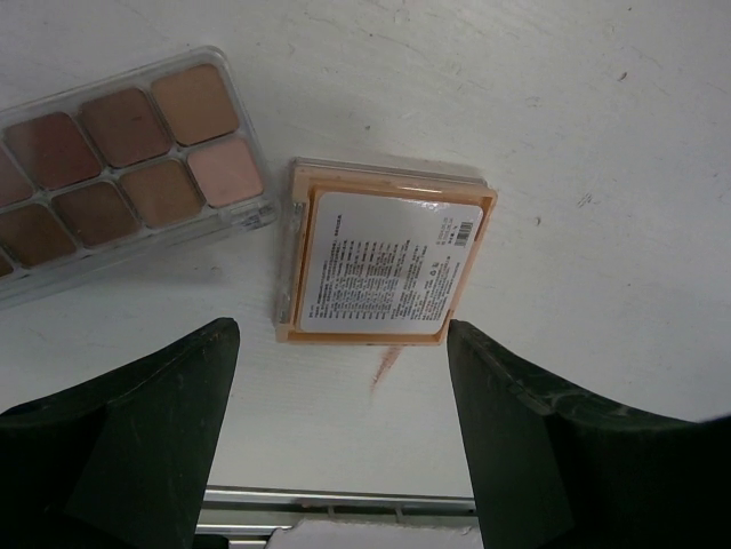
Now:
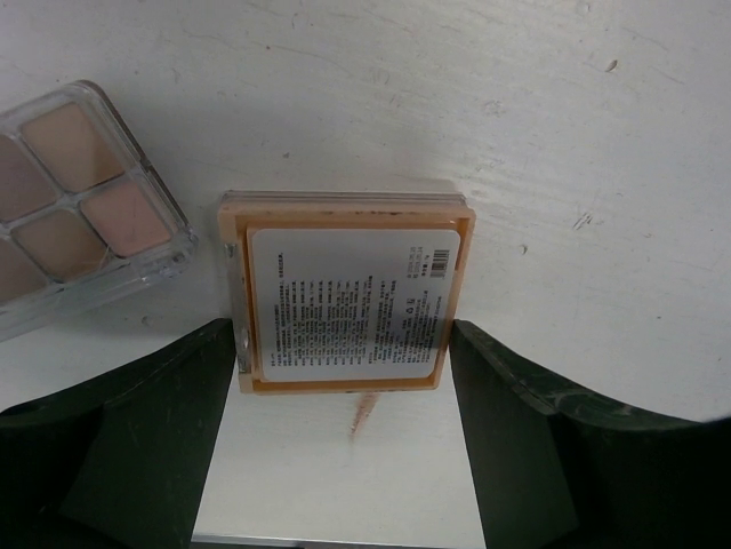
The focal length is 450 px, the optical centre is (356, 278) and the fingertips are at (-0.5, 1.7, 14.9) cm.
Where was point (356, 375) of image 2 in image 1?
[378, 329]
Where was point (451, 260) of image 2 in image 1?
[473, 231]
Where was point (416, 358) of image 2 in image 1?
[429, 316]
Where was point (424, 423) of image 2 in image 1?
[438, 376]
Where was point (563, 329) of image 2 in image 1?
[557, 292]
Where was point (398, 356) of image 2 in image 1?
[415, 313]
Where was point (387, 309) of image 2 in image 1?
[416, 270]
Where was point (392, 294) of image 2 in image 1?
[422, 257]
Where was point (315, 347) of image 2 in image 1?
[350, 301]
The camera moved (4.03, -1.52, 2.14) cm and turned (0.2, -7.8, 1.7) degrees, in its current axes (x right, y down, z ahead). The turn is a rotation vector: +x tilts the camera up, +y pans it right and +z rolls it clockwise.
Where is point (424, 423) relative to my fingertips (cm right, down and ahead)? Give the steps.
Match in image 1: (438, 376)
Lens distortion: small
With the camera's turn undone = (438, 376) rotated by (-0.2, 7.8, -1.7) degrees = (506, 378)
Parallax in x = 506 - 424 = 82 px
Pixels from centre = 506 - 356 = 150 px
Depth = (focal length × move right - pixels from centre × move ahead) / parallax = (450 × 4.03 - 150 × 2.14) / 82 = (1813.5 - 321) / 82 = 1492.5 / 82 = 18.2 cm
Right of the camera = (x - centre x) × depth / focal length = (424 - 356) × 18.2 / 450 = 2.8 cm
Down from the camera = (y - centre y) × depth / focal length = (423 - 278) × 18.2 / 450 = 5.9 cm
Offset = (right, down, depth) - fingertips = (2.8, 5.9, 18.2) - (-0.5, 1.7, 14.9) = (3.3, 4.2, 3.3) cm
Between the fingers? no
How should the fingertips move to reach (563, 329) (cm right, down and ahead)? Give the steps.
Match in image 1: (557, 292)
Lens distortion: small
With the camera's turn undone = (557, 292) rotated by (-0.2, 7.8, -1.7) degrees = (636, 287)
Parallax in x = 636 - 563 = 73 px
Pixels from centre = 636 - 356 = 280 px
Depth = (focal length × move right - pixels from centre × move ahead) / parallax = (450 × 4.03 - 280 × 2.14) / 73 = (1813.5 - 599.2) / 73 = 1214.3 / 73 = 16.6 cm
Right of the camera = (x - centre x) × depth / focal length = (563 - 356) × 16.6 / 450 = 7.6 cm
Down from the camera = (y - centre y) × depth / focal length = (329 - 278) × 16.6 / 450 = 1.9 cm
Offset = (right, down, depth) - fingertips = (7.6, 1.9, 16.6) - (-0.5, 1.7, 14.9) = (8.1, 0.2, 1.7) cm
Between the fingers? no
